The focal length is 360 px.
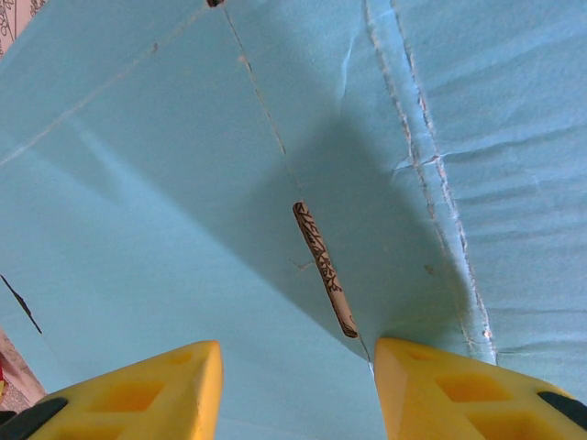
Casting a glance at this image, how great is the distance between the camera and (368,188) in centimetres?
7.7

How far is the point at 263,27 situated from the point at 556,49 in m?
0.05

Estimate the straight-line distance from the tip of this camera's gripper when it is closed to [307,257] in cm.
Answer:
2.6

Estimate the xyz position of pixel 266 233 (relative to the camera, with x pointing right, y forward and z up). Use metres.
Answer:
(-0.008, 0.097, -0.004)

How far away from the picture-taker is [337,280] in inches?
3.62

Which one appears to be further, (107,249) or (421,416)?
(107,249)

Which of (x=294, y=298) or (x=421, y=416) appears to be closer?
(x=421, y=416)

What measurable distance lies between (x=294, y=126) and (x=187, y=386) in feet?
0.19

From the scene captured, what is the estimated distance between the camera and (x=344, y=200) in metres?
0.08

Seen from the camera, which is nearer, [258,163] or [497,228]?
[497,228]

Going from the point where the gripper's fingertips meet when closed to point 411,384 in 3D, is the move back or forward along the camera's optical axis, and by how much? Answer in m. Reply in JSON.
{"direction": "back", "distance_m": 0.025}

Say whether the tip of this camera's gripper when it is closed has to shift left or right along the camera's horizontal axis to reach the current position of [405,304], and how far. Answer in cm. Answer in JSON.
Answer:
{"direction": "right", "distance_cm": 2.5}

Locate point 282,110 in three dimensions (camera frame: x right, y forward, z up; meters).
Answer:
(-0.003, 0.079, 0.024)

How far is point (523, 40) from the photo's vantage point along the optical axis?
0.178ft

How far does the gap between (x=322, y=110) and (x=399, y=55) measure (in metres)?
0.02

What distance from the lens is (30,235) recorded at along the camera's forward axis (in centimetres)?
17.9

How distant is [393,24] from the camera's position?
62 millimetres

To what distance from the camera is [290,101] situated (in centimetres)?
7.7

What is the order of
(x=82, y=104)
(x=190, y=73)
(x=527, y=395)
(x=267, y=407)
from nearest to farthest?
(x=527, y=395) → (x=190, y=73) → (x=82, y=104) → (x=267, y=407)

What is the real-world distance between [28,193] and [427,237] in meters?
0.17

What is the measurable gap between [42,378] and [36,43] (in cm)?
28.8

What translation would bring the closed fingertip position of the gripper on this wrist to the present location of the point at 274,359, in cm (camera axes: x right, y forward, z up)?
(-0.8, 2.8, -1.2)

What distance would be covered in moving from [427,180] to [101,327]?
180mm

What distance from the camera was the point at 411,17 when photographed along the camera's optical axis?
6.0cm

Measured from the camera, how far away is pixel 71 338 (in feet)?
0.70

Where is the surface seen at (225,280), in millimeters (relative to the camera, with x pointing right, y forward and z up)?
(-23, 115, -20)

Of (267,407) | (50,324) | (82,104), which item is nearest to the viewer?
(82,104)
